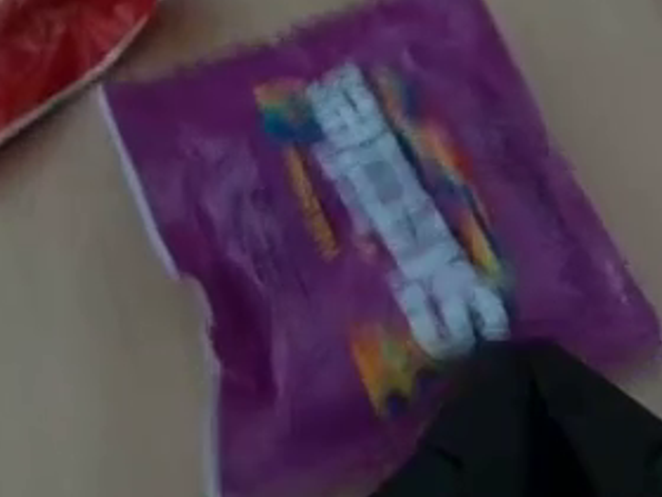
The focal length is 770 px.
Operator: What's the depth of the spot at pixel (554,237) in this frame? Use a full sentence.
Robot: The camera is separated from the spot at pixel (554,237) by 11.8 centimetres.
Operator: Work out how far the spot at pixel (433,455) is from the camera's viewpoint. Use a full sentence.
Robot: The distance between the lens and the spot at pixel (433,455) is 7.1 centimetres.
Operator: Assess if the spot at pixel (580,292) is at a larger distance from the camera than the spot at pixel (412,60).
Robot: no
